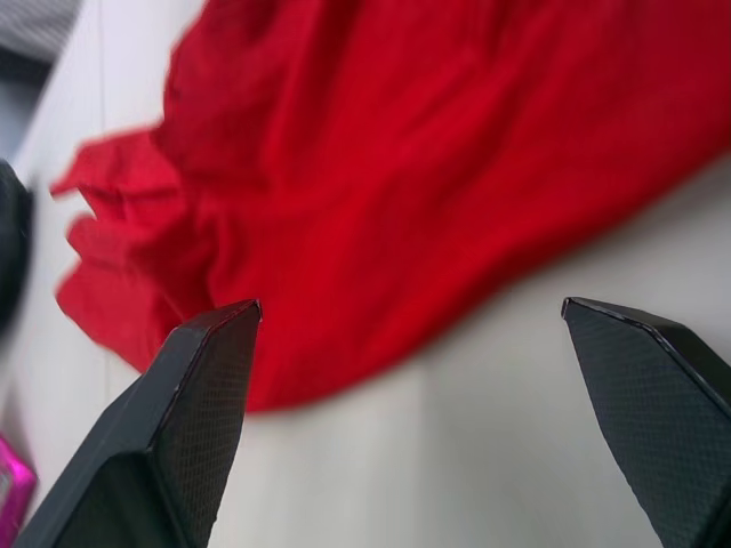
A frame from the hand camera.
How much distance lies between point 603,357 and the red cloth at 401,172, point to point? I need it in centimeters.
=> 7.8cm.
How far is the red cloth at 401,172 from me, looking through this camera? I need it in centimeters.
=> 13.7cm.
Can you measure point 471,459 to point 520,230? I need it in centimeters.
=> 5.8cm.
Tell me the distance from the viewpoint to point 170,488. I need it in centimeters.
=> 5.7cm.
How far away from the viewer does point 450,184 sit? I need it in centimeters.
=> 12.7cm.
